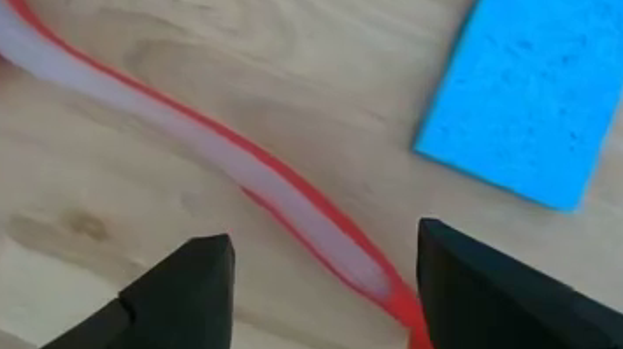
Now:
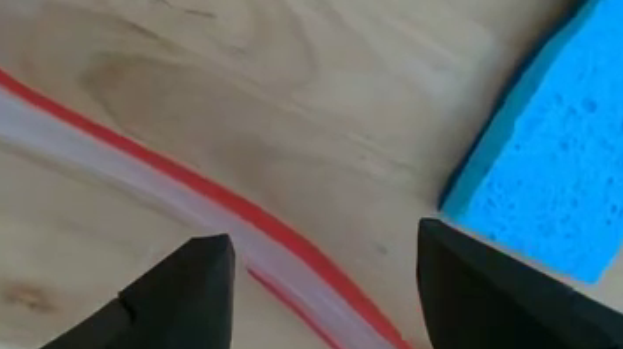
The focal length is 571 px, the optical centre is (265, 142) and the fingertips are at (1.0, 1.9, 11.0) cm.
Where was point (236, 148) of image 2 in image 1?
[238, 103]
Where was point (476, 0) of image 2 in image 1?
out of view
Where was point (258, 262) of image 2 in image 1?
[264, 190]
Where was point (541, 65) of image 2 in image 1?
[473, 19]
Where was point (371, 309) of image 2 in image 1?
[363, 240]
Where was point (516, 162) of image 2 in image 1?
[463, 95]
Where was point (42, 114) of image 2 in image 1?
[102, 75]
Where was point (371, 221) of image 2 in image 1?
[355, 163]
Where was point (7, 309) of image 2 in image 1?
[76, 237]
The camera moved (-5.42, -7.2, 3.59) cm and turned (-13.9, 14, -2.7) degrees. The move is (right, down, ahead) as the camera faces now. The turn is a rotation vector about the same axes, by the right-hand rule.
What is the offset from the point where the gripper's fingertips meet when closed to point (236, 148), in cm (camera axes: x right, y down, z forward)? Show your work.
Same point in image 1: (238, 103)
Lens distortion: small
Without the rotation = (238, 103) rotated by (13.9, -14, 2.7) degrees = (94, -52)
Parallax in y = -52 - 148 = -200 px
Pixels from centre = -52 - 142 = -194 px
Depth = (focal length * move down - pixels from centre * move ahead) / parallax = (571 * (-7.2) - (-194) * 3.59) / (-200) = (-4111.2 - (-696.46)) / (-200) = -3414.74 / (-200) = 17.1 cm
Right of the camera = (x - centre x) * depth / focal length = (236 - 265) * 17.1 / 571 = -0.9 cm
Down from the camera = (y - centre y) * depth / focal length = (148 - 142) * 17.1 / 571 = 0.2 cm
From the fingertips = (right, down, depth) - fingertips = (-0.9, 0.2, 17.1) - (1.0, 1.9, 11.0) = (-1.9, -1.7, 6.1) cm
If I closed now, would that point be between the fingertips? no
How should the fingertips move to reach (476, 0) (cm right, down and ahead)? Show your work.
Same point in image 1: out of view, so can't triangulate
Depth by eye: about 17.3 cm
Right of the camera = (x - centre x) * depth / focal length = (476 - 265) * 17.3 / 571 = 6.4 cm
Down from the camera = (y - centre y) * depth / focal length = (0 - 142) * 17.3 / 571 = -4.3 cm
From the fingertips = (right, down, depth) - fingertips = (6.4, -4.3, 17.3) - (1.0, 1.9, 11.0) = (5.4, -6.2, 6.3) cm
If I closed now, would that point be between the fingertips? no
